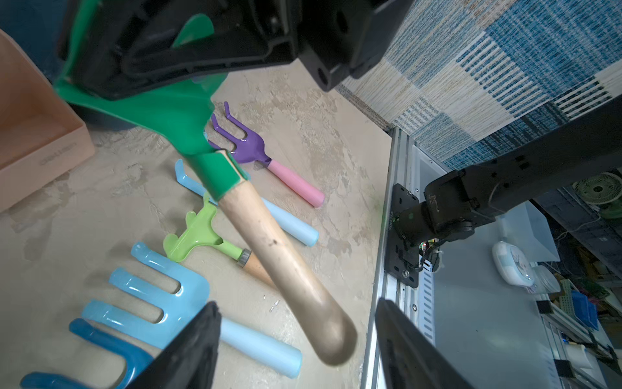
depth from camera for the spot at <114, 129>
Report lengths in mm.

About 258 mm.

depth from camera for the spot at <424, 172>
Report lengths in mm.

About 580 mm.

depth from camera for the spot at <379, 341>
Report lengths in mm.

About 94 mm.

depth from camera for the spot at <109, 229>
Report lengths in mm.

About 220 mm.

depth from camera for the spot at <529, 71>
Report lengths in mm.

About 457 mm.

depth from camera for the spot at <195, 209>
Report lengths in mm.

About 266 mm.

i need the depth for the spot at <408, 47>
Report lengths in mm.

About 489 mm.

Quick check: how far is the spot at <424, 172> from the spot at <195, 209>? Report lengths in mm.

About 559 mm.

